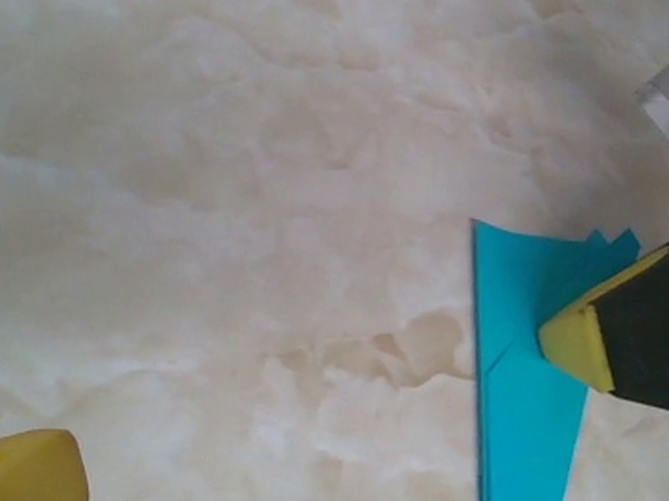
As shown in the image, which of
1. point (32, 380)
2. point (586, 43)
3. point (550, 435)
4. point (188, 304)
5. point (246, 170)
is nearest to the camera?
point (32, 380)

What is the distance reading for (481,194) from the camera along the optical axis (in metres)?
0.305

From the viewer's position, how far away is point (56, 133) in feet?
0.770

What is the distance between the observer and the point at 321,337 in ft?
0.845

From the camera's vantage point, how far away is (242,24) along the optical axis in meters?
0.274

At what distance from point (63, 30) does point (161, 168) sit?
0.186 ft

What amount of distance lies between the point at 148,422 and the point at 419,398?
9.7cm

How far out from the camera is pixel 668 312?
24.5 centimetres

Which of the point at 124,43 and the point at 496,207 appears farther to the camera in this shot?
the point at 496,207

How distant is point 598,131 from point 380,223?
139 mm

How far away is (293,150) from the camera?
0.890ft

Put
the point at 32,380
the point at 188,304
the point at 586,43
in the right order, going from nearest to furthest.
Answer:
the point at 32,380
the point at 188,304
the point at 586,43

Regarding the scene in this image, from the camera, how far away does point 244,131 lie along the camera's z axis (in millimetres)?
264

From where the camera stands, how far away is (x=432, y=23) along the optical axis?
317 mm

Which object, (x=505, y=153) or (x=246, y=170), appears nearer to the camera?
(x=246, y=170)

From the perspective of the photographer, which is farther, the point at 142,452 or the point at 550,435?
the point at 550,435

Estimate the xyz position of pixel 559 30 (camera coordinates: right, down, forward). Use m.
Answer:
(0.113, -0.111, 0.354)

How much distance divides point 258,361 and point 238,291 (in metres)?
0.024

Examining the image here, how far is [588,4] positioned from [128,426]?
304 mm

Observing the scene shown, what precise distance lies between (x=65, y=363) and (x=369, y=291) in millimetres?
106

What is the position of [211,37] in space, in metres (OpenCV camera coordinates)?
(-0.046, -0.079, 0.267)

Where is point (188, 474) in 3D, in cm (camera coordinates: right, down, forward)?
(-4.4, 6.8, 22.8)

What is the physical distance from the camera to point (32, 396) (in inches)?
8.45
